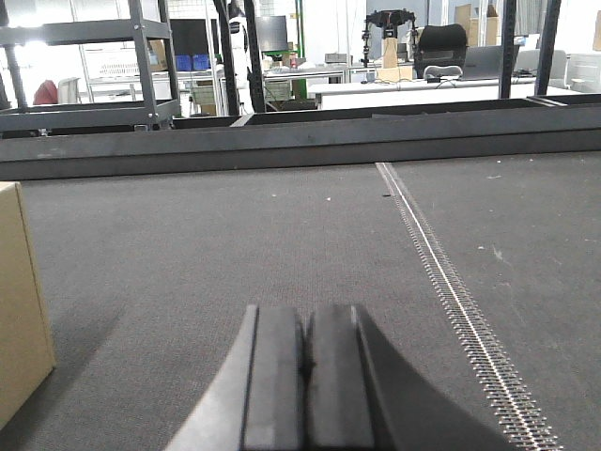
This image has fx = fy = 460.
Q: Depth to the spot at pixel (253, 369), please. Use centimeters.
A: Approximately 8.8cm.
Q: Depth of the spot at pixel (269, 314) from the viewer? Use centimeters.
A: 10.6cm.
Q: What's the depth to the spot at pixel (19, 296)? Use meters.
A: 0.330m.
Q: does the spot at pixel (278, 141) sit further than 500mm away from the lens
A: yes
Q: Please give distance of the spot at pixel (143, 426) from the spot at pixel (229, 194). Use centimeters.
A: Around 49.9cm, point to point.
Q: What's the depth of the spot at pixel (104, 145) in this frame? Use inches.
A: It's roughly 36.7in from the lens.
